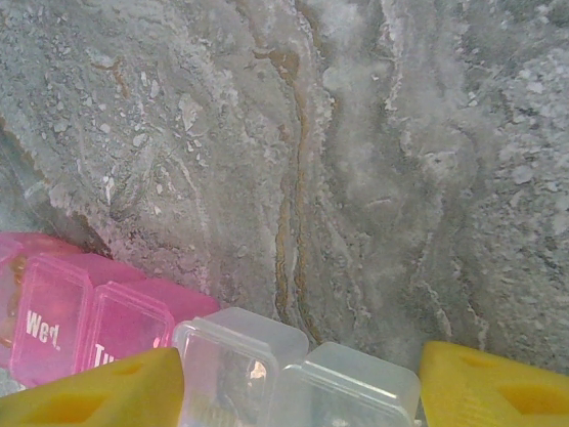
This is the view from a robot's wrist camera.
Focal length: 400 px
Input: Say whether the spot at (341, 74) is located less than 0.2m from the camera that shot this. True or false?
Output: true
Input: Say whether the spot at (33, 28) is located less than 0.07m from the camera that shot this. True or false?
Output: false
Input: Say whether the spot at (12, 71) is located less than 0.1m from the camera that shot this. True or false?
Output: false
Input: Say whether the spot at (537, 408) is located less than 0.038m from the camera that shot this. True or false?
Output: false
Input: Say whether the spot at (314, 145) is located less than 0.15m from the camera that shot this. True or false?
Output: true
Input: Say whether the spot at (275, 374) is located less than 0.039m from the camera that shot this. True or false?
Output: false
